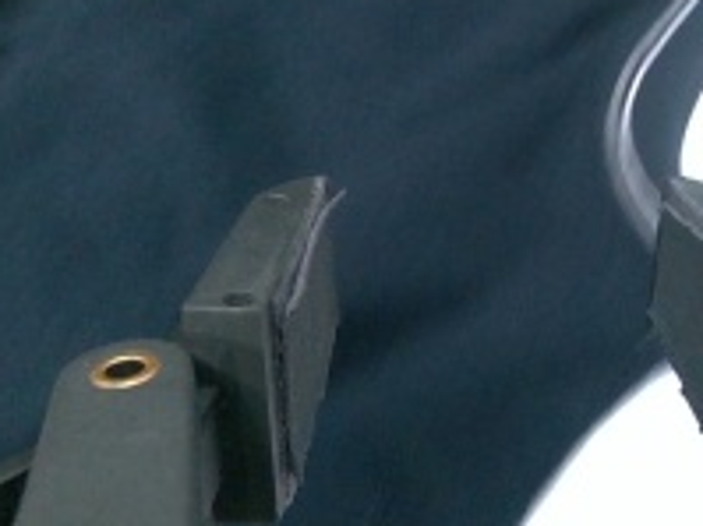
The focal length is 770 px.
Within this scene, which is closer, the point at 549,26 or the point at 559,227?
the point at 559,227

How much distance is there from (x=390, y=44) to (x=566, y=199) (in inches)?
3.63

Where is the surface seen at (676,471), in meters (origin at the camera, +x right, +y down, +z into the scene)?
(0.074, 0.047, 0.169)

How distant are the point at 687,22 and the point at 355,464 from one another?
20.2 centimetres

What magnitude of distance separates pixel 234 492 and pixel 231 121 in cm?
18.4

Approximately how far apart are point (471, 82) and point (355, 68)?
4.1cm

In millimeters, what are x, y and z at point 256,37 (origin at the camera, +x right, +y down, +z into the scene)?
(-33, -81, 275)

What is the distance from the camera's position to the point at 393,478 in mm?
173

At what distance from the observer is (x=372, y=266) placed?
0.674 ft

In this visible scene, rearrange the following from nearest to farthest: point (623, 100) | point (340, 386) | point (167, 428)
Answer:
point (167, 428) → point (340, 386) → point (623, 100)

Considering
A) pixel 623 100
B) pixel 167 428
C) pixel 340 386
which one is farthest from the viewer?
pixel 623 100

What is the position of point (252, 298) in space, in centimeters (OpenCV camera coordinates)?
(-0.9, 0.3, 7.7)

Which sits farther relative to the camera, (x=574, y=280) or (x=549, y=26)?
(x=549, y=26)

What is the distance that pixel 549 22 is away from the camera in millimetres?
271

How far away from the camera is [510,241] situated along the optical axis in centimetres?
21.1

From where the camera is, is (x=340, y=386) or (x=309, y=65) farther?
(x=309, y=65)

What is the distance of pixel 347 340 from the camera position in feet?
0.64

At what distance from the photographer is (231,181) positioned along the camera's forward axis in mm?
233

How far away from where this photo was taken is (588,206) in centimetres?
21.7

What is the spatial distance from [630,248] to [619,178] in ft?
0.09

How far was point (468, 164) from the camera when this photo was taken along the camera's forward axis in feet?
0.74

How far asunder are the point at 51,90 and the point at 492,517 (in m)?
0.19

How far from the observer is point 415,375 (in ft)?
0.62
